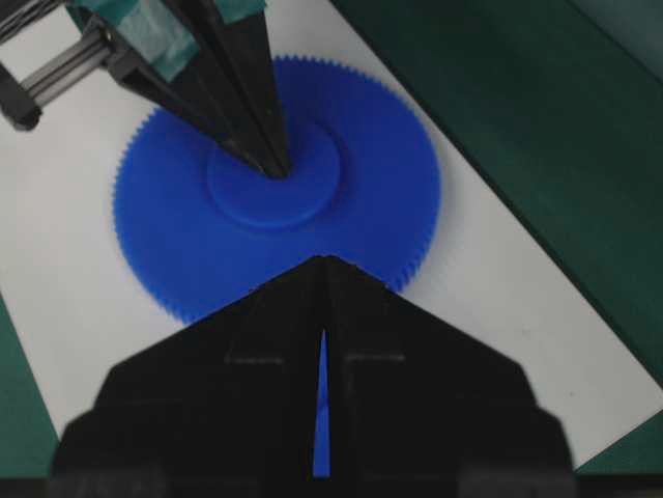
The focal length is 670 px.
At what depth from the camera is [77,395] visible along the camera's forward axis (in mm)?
303

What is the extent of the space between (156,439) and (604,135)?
0.300m

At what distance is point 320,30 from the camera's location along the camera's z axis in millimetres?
375

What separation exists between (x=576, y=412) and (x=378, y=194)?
122 mm

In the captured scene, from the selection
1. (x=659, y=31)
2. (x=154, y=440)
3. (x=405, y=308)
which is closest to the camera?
(x=154, y=440)

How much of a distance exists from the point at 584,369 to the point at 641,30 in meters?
0.181

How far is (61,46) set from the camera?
403mm

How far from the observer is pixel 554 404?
0.881 feet

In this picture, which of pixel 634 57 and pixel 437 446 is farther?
pixel 634 57

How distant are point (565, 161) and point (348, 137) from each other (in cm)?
10.3

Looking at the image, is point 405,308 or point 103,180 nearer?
point 405,308

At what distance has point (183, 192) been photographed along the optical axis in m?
0.309

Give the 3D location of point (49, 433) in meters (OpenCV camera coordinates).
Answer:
(-0.123, 0.077, 0.298)

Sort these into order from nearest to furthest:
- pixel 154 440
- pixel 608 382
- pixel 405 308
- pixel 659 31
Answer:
pixel 154 440 → pixel 405 308 → pixel 608 382 → pixel 659 31

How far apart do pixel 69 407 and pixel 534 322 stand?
20.7cm

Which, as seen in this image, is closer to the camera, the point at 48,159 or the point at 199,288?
the point at 199,288

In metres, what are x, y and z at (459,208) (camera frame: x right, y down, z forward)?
(0.061, -0.024, 0.313)

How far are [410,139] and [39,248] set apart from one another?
0.193 meters

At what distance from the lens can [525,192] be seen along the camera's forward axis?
31.4 centimetres

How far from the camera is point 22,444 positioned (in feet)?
0.976

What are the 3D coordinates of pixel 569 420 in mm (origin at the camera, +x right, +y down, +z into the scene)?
(95, 64, 265)

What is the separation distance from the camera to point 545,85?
338mm

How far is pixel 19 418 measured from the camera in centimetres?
30.3
